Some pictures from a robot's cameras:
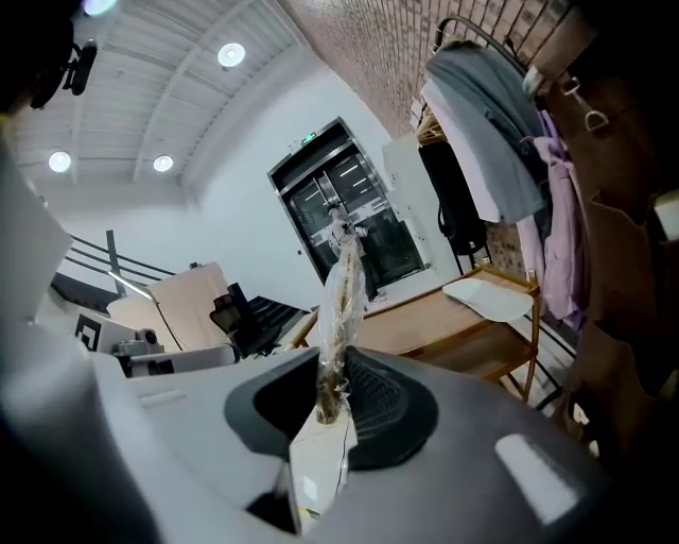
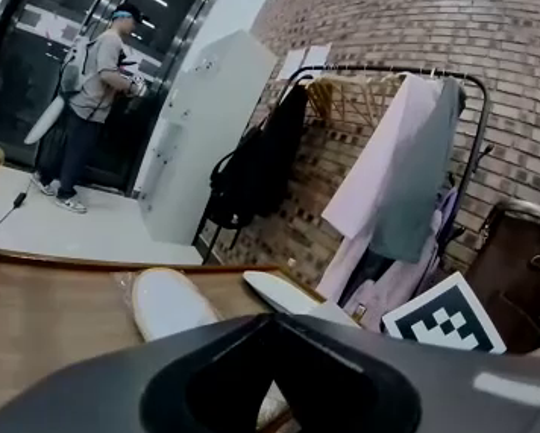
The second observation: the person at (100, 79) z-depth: 4.0 feet
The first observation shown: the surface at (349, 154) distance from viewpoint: 8.9 feet
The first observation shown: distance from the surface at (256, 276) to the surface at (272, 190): 7.1 feet
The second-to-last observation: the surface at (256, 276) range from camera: 12.9 feet
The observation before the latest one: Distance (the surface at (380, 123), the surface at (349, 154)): 2.7 feet
